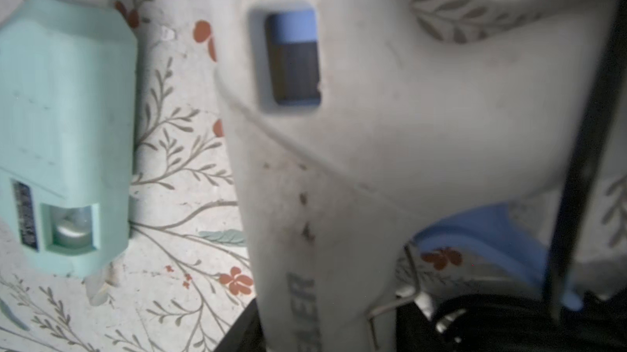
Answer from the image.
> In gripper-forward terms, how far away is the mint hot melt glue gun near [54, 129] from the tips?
12 millimeters
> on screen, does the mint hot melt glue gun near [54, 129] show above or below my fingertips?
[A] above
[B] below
[A]
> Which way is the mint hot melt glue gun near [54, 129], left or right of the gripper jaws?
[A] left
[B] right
[A]
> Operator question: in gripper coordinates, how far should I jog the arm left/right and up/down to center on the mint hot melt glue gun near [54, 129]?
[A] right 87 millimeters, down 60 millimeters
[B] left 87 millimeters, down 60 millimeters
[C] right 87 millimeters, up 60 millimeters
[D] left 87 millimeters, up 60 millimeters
[D]
